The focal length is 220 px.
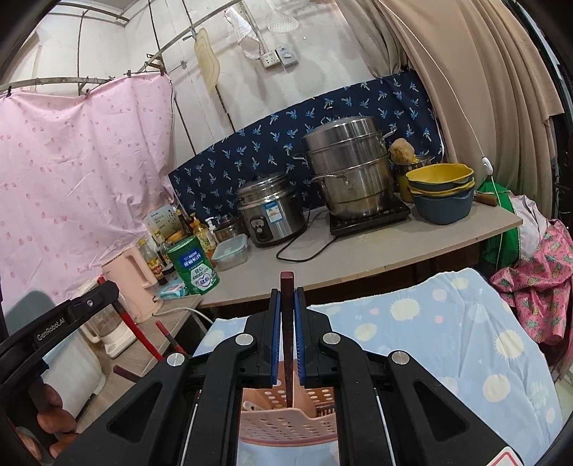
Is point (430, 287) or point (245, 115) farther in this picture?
point (245, 115)

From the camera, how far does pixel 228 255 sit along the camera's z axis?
81.1cm

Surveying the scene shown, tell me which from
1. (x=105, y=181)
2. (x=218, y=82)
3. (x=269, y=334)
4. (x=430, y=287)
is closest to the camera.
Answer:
(x=269, y=334)

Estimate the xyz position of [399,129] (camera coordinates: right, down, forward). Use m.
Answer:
(0.498, -0.494, 0.809)

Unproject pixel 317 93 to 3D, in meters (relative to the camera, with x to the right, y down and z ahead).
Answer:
(0.149, -0.748, 0.937)

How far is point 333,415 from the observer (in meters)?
0.17

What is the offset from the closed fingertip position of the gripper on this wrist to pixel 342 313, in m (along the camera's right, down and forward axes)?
(0.115, 0.118, 0.321)

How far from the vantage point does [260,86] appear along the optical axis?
0.96 m

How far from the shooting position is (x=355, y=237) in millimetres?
697

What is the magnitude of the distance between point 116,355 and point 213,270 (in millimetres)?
460

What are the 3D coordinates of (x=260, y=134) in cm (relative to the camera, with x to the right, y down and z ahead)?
(-12.8, -50.7, 96.5)

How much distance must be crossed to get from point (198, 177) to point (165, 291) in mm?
659

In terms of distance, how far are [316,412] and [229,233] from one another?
2.933 feet

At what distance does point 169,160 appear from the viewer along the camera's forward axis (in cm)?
113.2

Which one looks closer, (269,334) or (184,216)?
(269,334)

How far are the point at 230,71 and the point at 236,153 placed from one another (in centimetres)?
51.3

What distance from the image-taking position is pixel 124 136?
2.620 ft

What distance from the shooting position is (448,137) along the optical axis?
0.69 m

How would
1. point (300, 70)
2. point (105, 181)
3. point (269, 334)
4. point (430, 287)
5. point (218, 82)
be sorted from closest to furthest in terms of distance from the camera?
point (269, 334) < point (430, 287) < point (105, 181) < point (300, 70) < point (218, 82)

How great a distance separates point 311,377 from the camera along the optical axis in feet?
0.21

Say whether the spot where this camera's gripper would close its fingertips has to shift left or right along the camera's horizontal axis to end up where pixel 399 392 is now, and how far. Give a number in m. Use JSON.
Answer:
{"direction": "right", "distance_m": 0.032}

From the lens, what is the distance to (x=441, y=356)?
0.26 meters

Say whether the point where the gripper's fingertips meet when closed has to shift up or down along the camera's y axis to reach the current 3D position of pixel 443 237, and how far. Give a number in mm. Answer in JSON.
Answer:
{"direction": "up", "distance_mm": 46}

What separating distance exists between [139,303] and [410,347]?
76.4 centimetres

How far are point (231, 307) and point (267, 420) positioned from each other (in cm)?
50.1

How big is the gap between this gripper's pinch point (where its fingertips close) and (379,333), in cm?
31.4

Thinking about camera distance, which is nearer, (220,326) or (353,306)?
(353,306)
